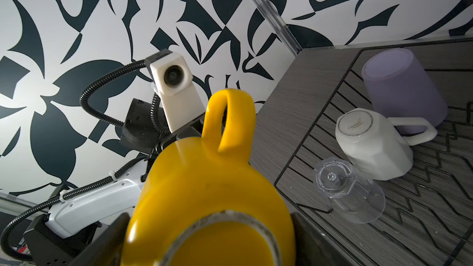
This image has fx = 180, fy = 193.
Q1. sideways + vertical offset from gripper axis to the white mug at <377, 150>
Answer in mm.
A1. 240 right / 65 down

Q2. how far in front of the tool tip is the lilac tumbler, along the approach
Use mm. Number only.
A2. 189

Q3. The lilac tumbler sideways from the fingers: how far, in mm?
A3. 281 right

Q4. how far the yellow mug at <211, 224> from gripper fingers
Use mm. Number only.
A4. 33

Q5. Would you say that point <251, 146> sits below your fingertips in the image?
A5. no

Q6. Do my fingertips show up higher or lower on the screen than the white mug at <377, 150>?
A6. lower

